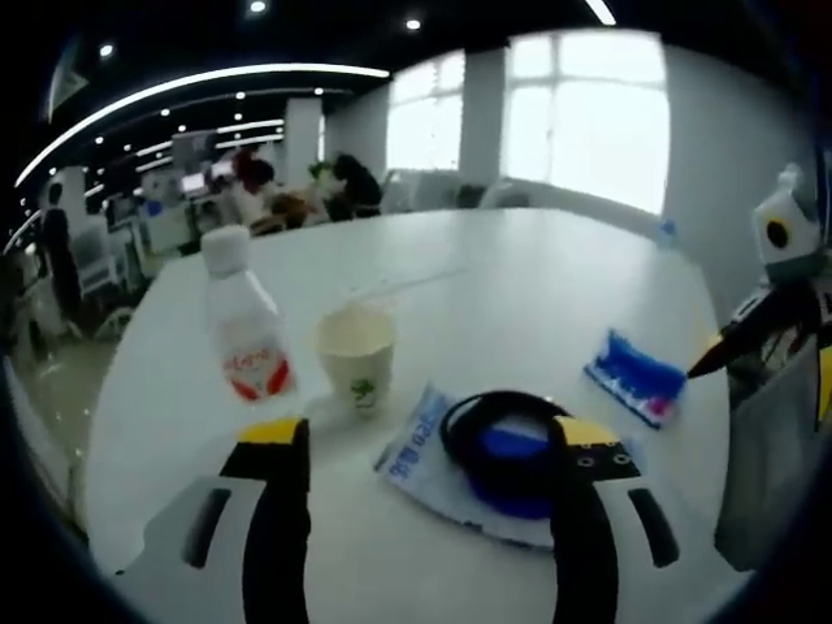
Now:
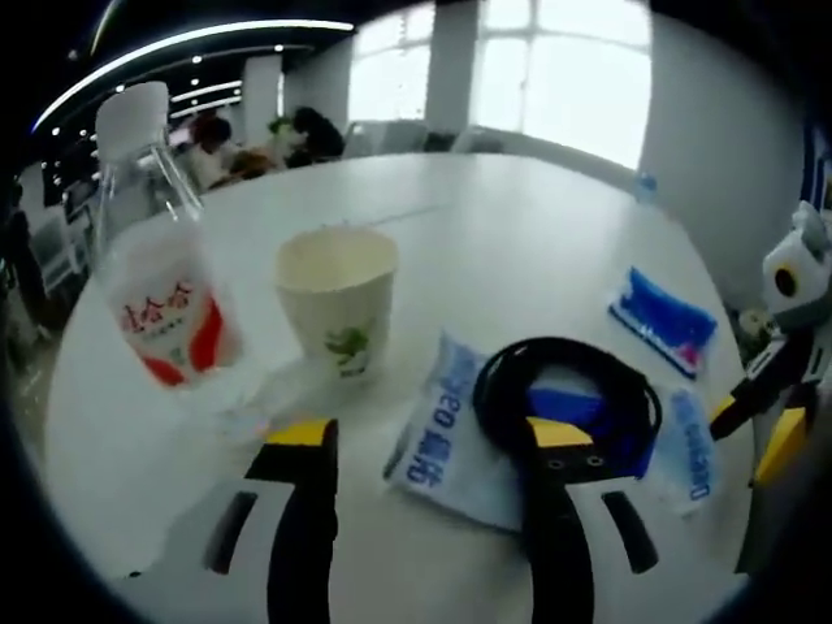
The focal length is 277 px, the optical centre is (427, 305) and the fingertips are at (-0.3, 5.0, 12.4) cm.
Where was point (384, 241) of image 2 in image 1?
[389, 321]
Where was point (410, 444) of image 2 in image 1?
[392, 453]
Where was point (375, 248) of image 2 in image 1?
[382, 328]
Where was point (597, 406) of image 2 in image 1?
[540, 445]
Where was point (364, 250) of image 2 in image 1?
[376, 328]
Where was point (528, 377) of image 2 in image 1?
[487, 419]
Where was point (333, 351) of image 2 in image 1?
[354, 391]
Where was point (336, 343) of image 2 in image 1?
[356, 386]
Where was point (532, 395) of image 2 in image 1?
[487, 434]
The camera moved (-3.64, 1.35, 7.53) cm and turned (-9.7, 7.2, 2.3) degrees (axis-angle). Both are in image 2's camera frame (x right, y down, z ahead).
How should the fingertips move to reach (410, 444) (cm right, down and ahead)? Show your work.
Same point in image 1: (392, 453)
Lens distortion: large, but it mostly cancels out here
Corrected for the turn = (392, 453) rotated by (9.7, -7.2, -2.3) degrees = (365, 402)
Disparity in x = 365 - 410 = -45 px
Pixels from centre = 365 - 427 = -62 px
Depth = (focal length * move right - pixels from centre * move ahead) / disparity = (277 * (-3.64) - (-62) * 7.53) / (-45) = (-1008.28 - (-466.86)) / (-45) = -541.42 / (-45) = 12.0 cm
Right of the camera ~ -0.8 cm
Down from the camera ~ 6.6 cm
From the fingertips = (right, down, depth) - fingertips = (-0.8, 6.6, 12.0) - (-0.3, 5.0, 12.4) = (-0.5, 1.6, -0.4) cm
Between the fingers? maybe
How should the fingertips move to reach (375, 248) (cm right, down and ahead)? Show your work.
Same point in image 1: (382, 328)
Lens distortion: too large to triangulate
Estimated depth ~ 14.8 cm
Right of the camera = (x - centre x) * depth / focal length = (375 - 427) * 14.8 / 277 = -2.8 cm
Down from the camera = (y - centre y) * depth / focal length = (248 - 305) * 14.8 / 277 = -3.0 cm
From the fingertips = (right, down, depth) - fingertips = (-2.8, -3.0, 14.8) - (-0.3, 5.0, 12.4) = (-2.5, -8.0, 2.4) cm
Between the fingers? no
